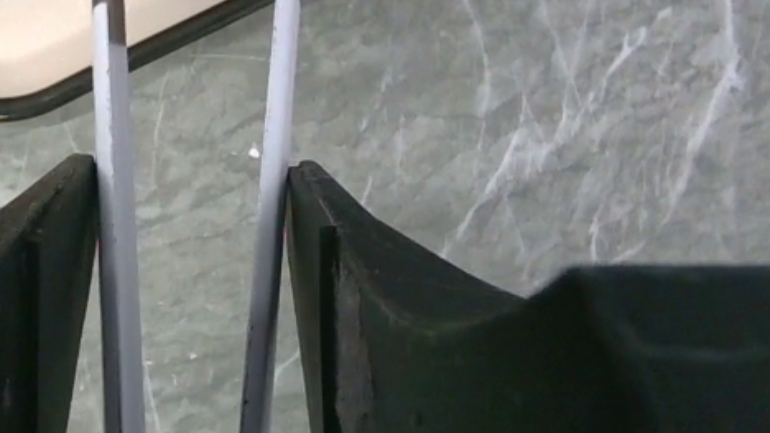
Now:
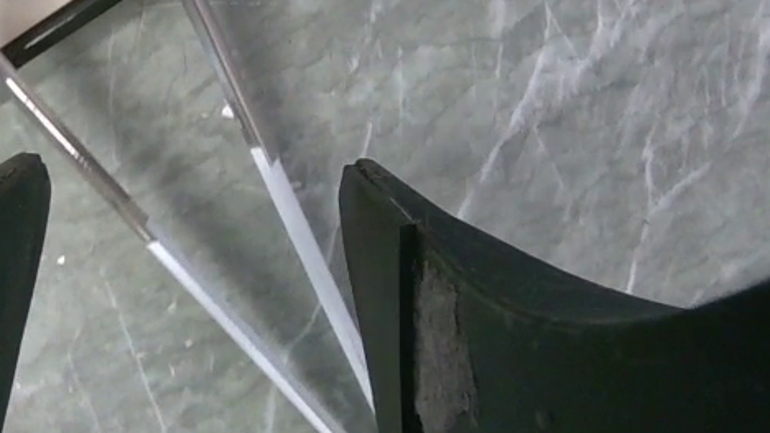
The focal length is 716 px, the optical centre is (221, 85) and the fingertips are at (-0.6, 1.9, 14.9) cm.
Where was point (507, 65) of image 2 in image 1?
[487, 140]
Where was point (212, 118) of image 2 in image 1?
[240, 156]
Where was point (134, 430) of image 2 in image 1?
out of view
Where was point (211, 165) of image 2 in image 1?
[233, 197]
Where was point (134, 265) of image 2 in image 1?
[156, 279]
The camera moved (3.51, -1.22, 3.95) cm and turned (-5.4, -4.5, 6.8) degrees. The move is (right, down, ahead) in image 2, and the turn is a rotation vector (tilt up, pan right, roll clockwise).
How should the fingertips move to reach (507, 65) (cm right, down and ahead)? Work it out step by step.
Same point in image 1: (487, 140)
Lens distortion: small
With the camera's turn undone = (487, 140) rotated by (5.4, 4.5, -6.8) degrees = (554, 37)
Disparity in x = 554 − 507 = 47 px
Pixels from centre = 554 − 221 = 333 px
Depth = (focal length × move right − pixels from centre × move ahead) ÷ disparity = (716 × 3.51 − 333 × 3.95) ÷ 47 = (2513.16 − 1315.35) ÷ 47 = 1197.81 ÷ 47 = 25.5 cm
Right of the camera = (x − centre x) × depth ÷ focal length = (507 − 221) × 25.5 ÷ 716 = 10.2 cm
Down from the camera = (y − centre y) × depth ÷ focal length = (65 − 85) × 25.5 ÷ 716 = -0.7 cm
From the fingertips = (right, down, depth) − fingertips = (10.2, -0.7, 25.5) − (-0.6, 1.9, 14.9) = (10.8, -2.6, 10.6) cm
Between the fingers? no
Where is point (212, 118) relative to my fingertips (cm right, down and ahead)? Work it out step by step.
Same point in image 1: (240, 156)
Lens distortion: small
With the camera's turn undone = (240, 156) rotated by (5.4, 4.5, -6.8) degrees = (300, 83)
Disparity in x = 300 − 212 = 88 px
Pixels from centre = 300 − 221 = 79 px
Depth = (focal length × move right − pixels from centre × move ahead) ÷ disparity = (716 × 3.51 − 79 × 3.95) ÷ 88 = (2513.16 − 312.05) ÷ 88 = 2201.11 ÷ 88 = 25.0 cm
Right of the camera = (x − centre x) × depth ÷ focal length = (212 − 221) × 25.0 ÷ 716 = -0.3 cm
Down from the camera = (y − centre y) × depth ÷ focal length = (118 − 85) × 25.0 ÷ 716 = 1.2 cm
From the fingertips = (right, down, depth) − fingertips = (-0.3, 1.2, 25.0) − (-0.6, 1.9, 14.9) = (0.3, -0.7, 10.1) cm
Between the fingers? no
